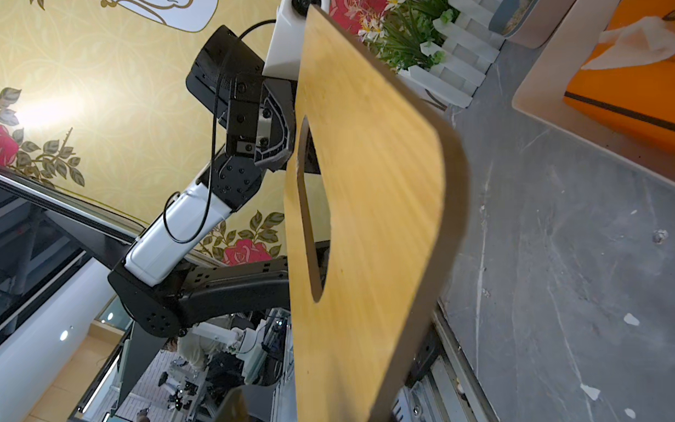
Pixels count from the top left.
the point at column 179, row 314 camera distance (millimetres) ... 532
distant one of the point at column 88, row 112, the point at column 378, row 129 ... point at column 88, row 112
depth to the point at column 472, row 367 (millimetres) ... 384
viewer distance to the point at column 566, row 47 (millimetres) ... 338
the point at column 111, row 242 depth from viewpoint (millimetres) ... 742
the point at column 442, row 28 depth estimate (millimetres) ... 593
